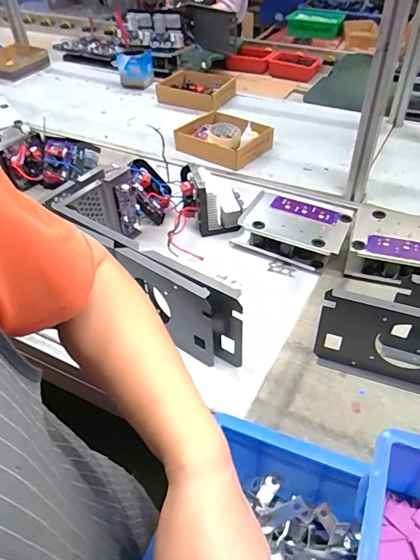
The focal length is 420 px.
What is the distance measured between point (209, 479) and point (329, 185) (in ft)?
2.910

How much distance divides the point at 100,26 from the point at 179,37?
86.8cm

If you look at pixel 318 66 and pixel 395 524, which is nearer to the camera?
pixel 395 524

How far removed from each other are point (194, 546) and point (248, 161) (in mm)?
960

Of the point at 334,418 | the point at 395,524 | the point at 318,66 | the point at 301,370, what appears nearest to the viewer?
the point at 395,524

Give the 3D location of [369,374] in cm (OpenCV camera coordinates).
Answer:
(24.3, 14.4, 62.7)

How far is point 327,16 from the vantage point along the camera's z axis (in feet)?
6.662

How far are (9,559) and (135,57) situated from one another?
5.380ft

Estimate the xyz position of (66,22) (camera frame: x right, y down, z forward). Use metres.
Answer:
(-0.747, -1.348, 2.346)

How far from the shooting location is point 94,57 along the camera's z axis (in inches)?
67.69

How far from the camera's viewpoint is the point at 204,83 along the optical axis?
144.1cm

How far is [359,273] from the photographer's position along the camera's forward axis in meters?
0.780

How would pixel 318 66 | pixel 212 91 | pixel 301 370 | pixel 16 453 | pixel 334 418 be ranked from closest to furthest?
pixel 16 453 < pixel 334 418 < pixel 301 370 < pixel 212 91 < pixel 318 66

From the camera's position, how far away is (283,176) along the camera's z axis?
1070 millimetres

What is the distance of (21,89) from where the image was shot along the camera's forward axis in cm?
150.1

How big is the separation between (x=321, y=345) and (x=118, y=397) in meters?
0.418

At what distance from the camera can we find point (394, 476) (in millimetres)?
349

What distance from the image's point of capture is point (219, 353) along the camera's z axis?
66.2 cm

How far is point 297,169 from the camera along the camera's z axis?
1.087 meters

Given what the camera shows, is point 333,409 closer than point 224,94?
Yes

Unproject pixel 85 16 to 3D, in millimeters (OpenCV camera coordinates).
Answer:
(-640, -1357, 2300)

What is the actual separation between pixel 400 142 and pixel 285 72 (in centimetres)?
77.1

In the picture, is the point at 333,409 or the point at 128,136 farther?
the point at 128,136
